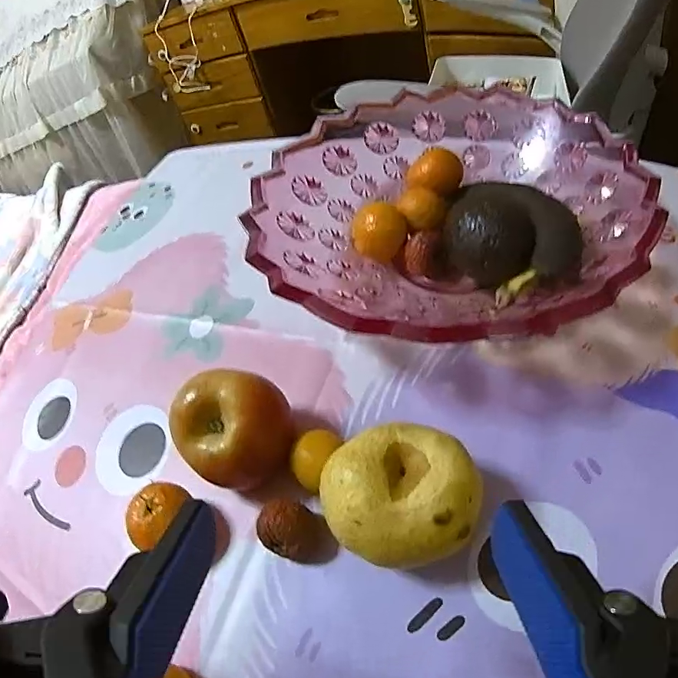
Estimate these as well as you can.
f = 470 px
> which of the yellow pear at (x=401, y=494) and the wooden desk at (x=320, y=31) does the camera see from farther away
wooden desk
> To pick up the yellow pear at (x=401, y=494), how wide is it across (centimetres)? Digits only.
6.8
> Planning a pinch grasp: is the red apple at (x=229, y=430) narrower than the 3 centimetres finger gap?
No.
> Which of these is closer to the viewer: the brown lychee at (x=287, y=530) or the avocado at (x=486, y=236)?
brown lychee
> Depth of the red apple at (x=229, y=430) from the viewer (centimetres)? Digits only.
22.8
> Camera distance of the mandarin at (x=156, y=513) (centimetres)? Digits only.
22.7
